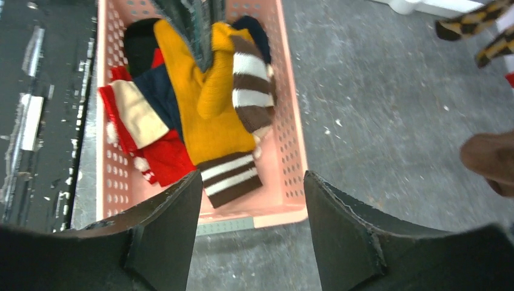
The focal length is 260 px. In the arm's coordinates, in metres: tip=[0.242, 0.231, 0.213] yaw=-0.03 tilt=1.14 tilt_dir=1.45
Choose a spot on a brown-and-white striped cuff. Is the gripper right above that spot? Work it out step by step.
Brown-and-white striped cuff: pixel (231, 179)
Going straight down, the gripper lands at: (225, 194)
Offset right in the image: about 0.007 m
Offset up in the image: about 0.018 m
Image right, in the arm's axes = (cos(yaw), sin(yaw)) = (cos(-0.03), sin(-0.03)) = (1.000, -0.030)
Image up, in the arm's axes = (-sin(yaw), cos(yaw)) = (0.030, 1.000)
Move = offset right * image right + offset up * image up = 0.007 * (1.000, -0.030) + 0.018 * (0.030, 1.000) = (0.008, 0.018) m
New position = tip + move = (0.242, 0.231) + (0.008, 0.018) = (0.250, 0.249) m
Distance to move = sqrt(0.008^2 + 0.018^2) = 0.01970 m
Lined up (within 0.02 m)? 0.01970 < 0.02, so yes
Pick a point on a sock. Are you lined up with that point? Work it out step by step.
Sock: pixel (456, 28)
Going straight down, the gripper lands at: (225, 194)
Offset right in the image: about 0.338 m
Offset up in the image: about 0.249 m
Image right, in the arm's axes = (cos(yaw), sin(yaw)) = (cos(-0.03), sin(-0.03)) = (1.000, -0.030)
Image up, in the arm's axes = (-sin(yaw), cos(yaw)) = (0.030, 1.000)
Move = offset right * image right + offset up * image up = 0.338 * (1.000, -0.030) + 0.249 * (0.030, 1.000) = (0.345, 0.239) m
New position = tip + move = (0.242, 0.231) + (0.345, 0.239) = (0.587, 0.470) m
Distance to move = sqrt(0.345^2 + 0.239^2) = 0.420 m
Lined up (within 0.02 m)? 0.420 >= 0.02, so no
